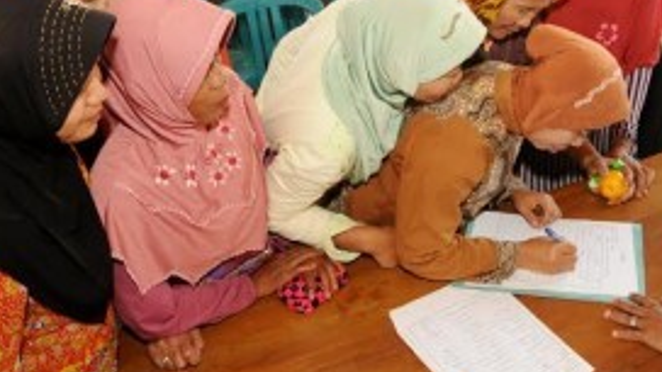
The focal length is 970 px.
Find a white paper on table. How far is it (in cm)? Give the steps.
Location: (592, 266)
Edge pixels: (466, 234), (643, 266)
Span in pixels = √((643 - 466)² + (266 - 234)²) = 180 px
True span ≈ 34.4 cm
Distance from the camera = focal length · true span / span in pixels = 970 · 34.4 / 180 = 185.4 cm
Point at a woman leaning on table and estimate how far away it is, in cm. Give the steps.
Location: (485, 156)
Edge pixels: (397, 258), (599, 47)
Span in pixels = √((599 - 397)² + (258 - 47)²) = 292 px
True span ≈ 51.8 cm
Distance from the camera = focal length · true span / span in pixels = 970 · 51.8 / 292 = 172.1 cm
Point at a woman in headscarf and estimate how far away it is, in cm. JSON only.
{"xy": [183, 181], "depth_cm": 163.7}
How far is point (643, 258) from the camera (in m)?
1.856
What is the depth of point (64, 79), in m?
1.402
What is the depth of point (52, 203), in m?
1.466
